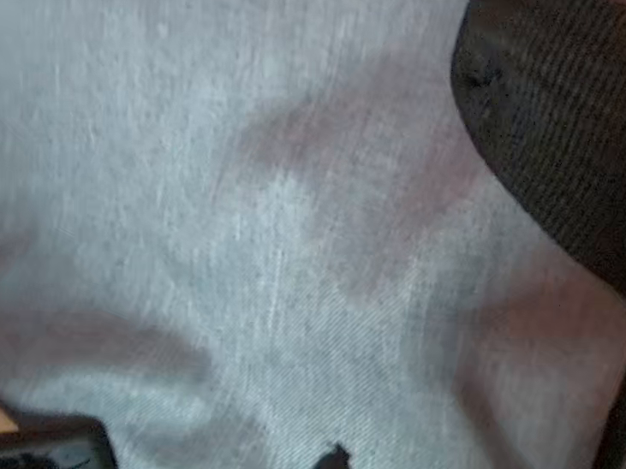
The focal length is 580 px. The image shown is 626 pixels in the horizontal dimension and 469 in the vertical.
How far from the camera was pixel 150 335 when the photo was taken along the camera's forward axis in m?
0.207

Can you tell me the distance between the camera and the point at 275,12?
13.3 cm

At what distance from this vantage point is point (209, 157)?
15.3 centimetres

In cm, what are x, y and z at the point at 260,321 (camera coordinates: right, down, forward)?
(-1.1, 2.1, 16.9)

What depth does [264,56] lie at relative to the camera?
0.447 ft

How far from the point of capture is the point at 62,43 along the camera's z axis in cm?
17.4

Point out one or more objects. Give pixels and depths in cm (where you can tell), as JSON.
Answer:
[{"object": "black handle strap", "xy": [625, 126]}, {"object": "grey cloth", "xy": [180, 8], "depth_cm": 14.8}]

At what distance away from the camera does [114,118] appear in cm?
17.0

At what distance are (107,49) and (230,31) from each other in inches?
1.57

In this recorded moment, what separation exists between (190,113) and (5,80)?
0.067m

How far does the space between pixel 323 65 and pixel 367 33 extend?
0.040ft

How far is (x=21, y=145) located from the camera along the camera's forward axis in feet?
0.643

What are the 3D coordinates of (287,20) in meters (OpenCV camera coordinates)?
(-0.005, -0.044, 0.131)

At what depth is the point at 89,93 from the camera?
0.173 meters
